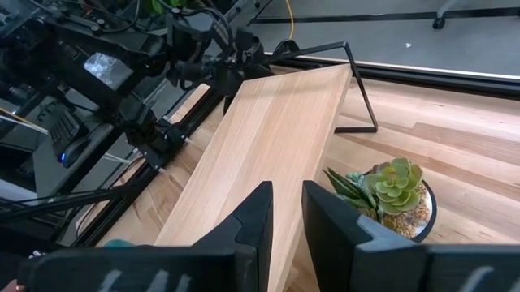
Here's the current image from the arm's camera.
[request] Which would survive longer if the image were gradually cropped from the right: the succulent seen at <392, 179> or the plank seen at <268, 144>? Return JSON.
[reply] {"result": "the plank"}
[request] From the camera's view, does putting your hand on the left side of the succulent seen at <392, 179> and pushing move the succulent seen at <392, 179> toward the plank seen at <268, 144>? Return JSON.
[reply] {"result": "no"}
